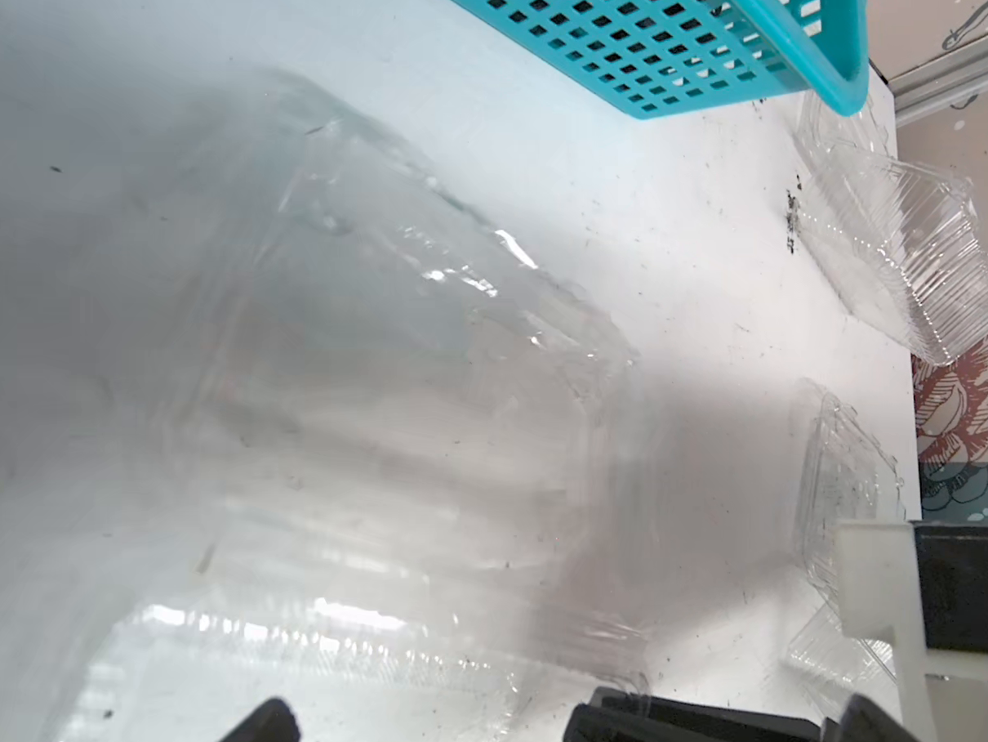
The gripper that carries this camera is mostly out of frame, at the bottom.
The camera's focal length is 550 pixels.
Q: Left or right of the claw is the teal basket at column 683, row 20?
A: right
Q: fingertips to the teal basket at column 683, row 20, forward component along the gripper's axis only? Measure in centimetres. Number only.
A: 18.7
